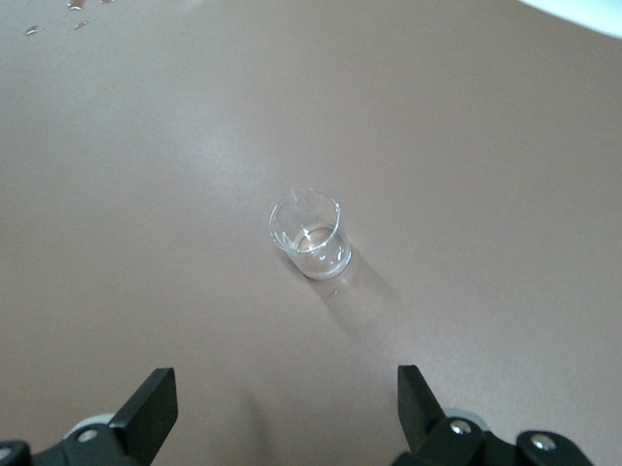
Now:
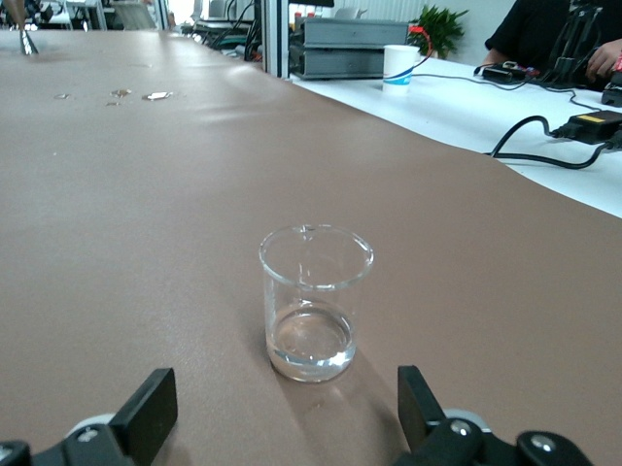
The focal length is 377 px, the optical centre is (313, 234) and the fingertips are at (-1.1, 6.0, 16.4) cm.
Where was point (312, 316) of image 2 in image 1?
[319, 235]
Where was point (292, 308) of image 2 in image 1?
[304, 236]
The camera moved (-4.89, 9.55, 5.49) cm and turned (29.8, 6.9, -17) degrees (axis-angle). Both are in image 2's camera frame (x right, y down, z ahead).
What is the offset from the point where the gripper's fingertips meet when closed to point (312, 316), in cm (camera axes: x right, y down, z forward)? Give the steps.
Same point in image 1: (319, 235)
Lens distortion: small
Without the rotation = (319, 235) rotated by (-29.8, -6.9, 17) degrees = (237, 443)
Disparity in y = 443 − 316 = 127 px
Pixels from centre = 443 − 234 = 209 px
Depth = (focal length × move down − pixels from centre × move ahead) ÷ disparity = (377 × 9.55 − 209 × 5.49) ÷ 127 = (3600.35 − 1147.41) ÷ 127 = 2452.94 ÷ 127 = 19.3 cm
Right of the camera = (x − centre x) × depth ÷ focal length = (312 − 313) × 19.3 ÷ 377 = -0.1 cm
Down from the camera = (y − centre y) × depth ÷ focal length = (316 − 234) × 19.3 ÷ 377 = 4.2 cm
Offset = (right, down, depth) − fingertips = (-0.1, 4.2, 19.3) − (-1.1, 6.0, 16.4) = (1.0, -1.8, 2.9) cm
Between the fingers? no
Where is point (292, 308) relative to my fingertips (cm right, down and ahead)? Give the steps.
Same point in image 1: (304, 236)
Lens distortion: small
Without the rotation = (304, 236) rotated by (-29.8, -6.9, 17) degrees = (220, 440)
Disparity in y = 440 − 308 = 132 px
Pixels from centre = 440 − 234 = 206 px
Depth = (focal length × move down − pixels from centre × move ahead) ÷ disparity = (377 × 9.55 − 206 × 5.49) ÷ 132 = (3600.35 − 1130.94) ÷ 132 = 2469.41 ÷ 132 = 18.7 cm
Right of the camera = (x − centre x) × depth ÷ focal length = (292 − 313) × 18.7 ÷ 377 = -1.0 cm
Down from the camera = (y − centre y) × depth ÷ focal length = (308 − 234) × 18.7 ÷ 377 = 3.7 cm
Offset = (right, down, depth) − fingertips = (-1.0, 3.7, 18.7) − (-1.1, 6.0, 16.4) = (0.1, -2.3, 2.3) cm
Between the fingers? no
